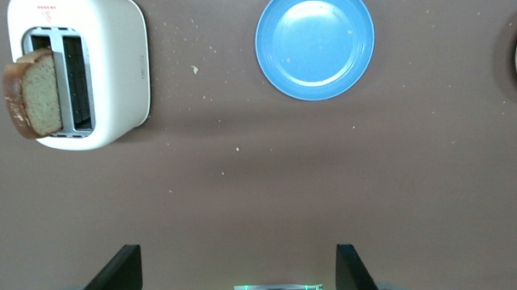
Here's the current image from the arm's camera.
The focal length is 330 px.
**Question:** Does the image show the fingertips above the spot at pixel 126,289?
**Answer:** Yes.

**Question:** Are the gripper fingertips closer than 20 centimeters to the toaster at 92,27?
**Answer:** no

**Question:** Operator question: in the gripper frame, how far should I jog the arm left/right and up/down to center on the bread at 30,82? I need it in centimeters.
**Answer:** Move 26.6 centimeters left and 9.5 centimeters up.

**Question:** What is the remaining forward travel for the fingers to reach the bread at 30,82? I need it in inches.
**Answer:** Still 9.3 inches.

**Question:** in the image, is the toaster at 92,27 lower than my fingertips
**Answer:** No.

